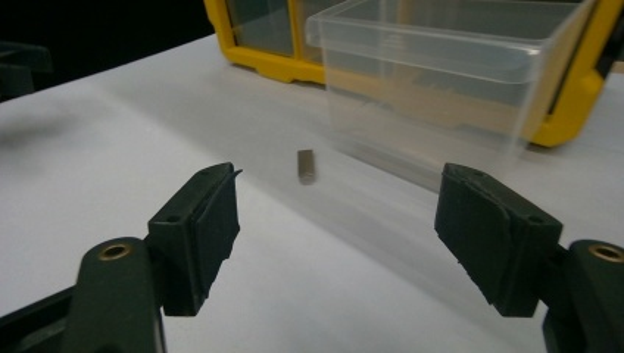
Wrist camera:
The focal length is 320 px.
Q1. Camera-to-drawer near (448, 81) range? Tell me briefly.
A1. Maybe 14.9 cm.

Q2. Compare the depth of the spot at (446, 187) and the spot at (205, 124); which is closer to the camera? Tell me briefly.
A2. The spot at (446, 187).

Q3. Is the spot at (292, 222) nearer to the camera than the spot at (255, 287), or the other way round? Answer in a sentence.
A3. It looks like the spot at (255, 287) is nearer.

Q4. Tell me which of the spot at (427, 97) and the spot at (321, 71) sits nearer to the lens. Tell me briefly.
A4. Should be the spot at (427, 97).

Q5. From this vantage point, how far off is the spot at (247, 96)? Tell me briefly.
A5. 35.2 cm, roughly.

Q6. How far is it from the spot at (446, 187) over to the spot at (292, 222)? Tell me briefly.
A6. Close to 11.6 cm.

